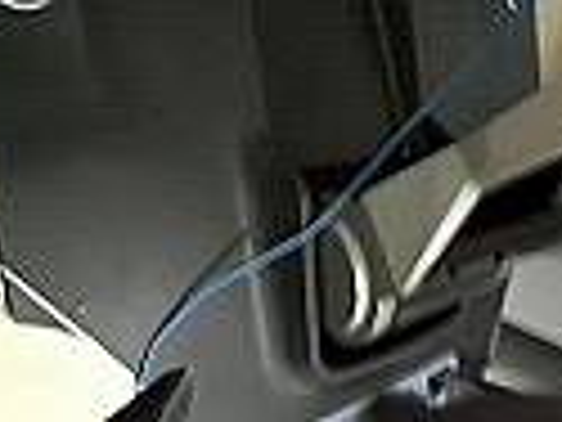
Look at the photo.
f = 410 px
Prompt: what is distance of point (96, 235) to the camera
Response: 296 millimetres.

Prompt: what is distance of point (397, 320) to the camera
Response: 320 millimetres.

Prompt: what is distance of point (352, 320) to the camera
Response: 314 millimetres.

Prompt: what is distance of point (451, 20) to the camera
Response: 471 millimetres.

Prompt: what is distance of point (379, 213) to the camera
Response: 298 millimetres.

Prompt: what is distance of point (465, 253) to the camera
Response: 279 millimetres.

Prompt: Need depth of point (420, 24) from the camera.
Response: It's about 448 millimetres away.

Prompt: need distance point (96, 235) to point (379, 213)
Response: About 209 millimetres, straight-line.

